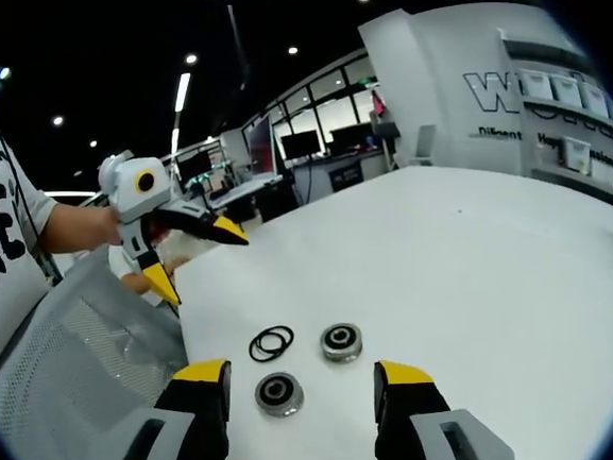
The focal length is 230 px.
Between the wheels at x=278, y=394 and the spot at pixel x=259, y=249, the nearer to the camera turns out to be the wheels at x=278, y=394.
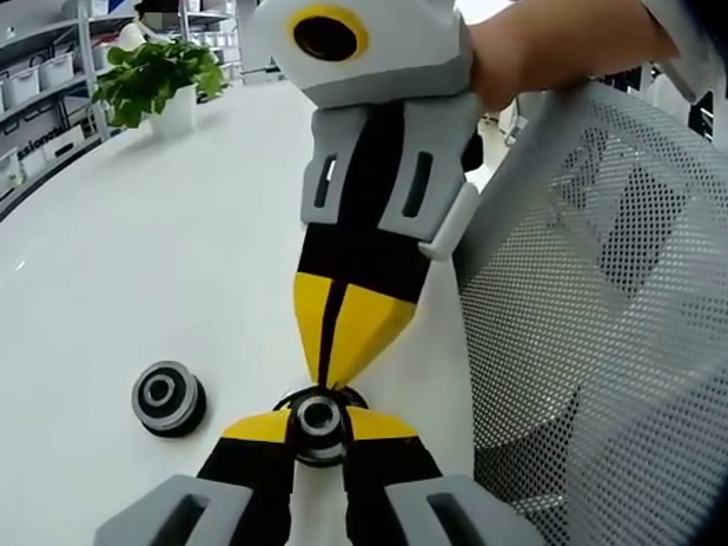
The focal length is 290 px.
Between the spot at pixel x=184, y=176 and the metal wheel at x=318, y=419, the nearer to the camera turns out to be the metal wheel at x=318, y=419.
